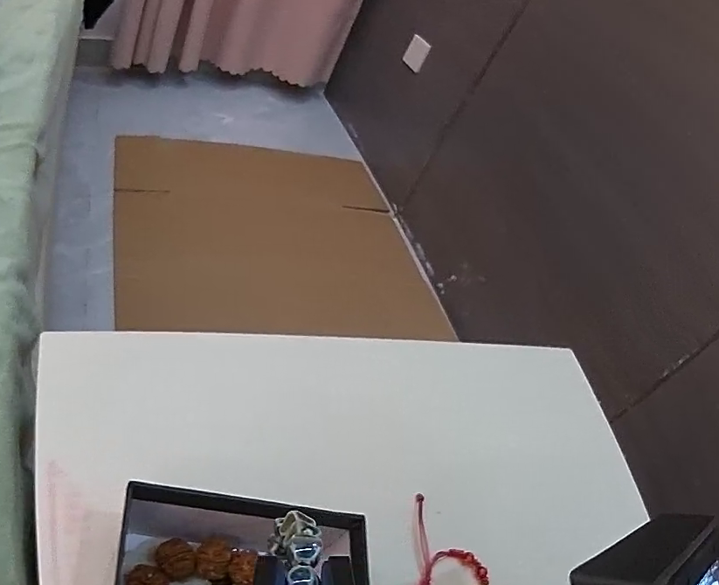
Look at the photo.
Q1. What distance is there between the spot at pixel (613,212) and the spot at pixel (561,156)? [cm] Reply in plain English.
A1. ~16 centimeters

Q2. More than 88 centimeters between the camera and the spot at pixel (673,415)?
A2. no

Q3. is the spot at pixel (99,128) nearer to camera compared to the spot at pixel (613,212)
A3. no

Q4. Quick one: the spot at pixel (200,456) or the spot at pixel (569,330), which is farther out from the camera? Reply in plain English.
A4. The spot at pixel (569,330) is further.

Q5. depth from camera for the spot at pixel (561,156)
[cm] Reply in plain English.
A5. Approximately 94 centimeters.

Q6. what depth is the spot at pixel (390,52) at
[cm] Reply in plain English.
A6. 146 centimeters or so.

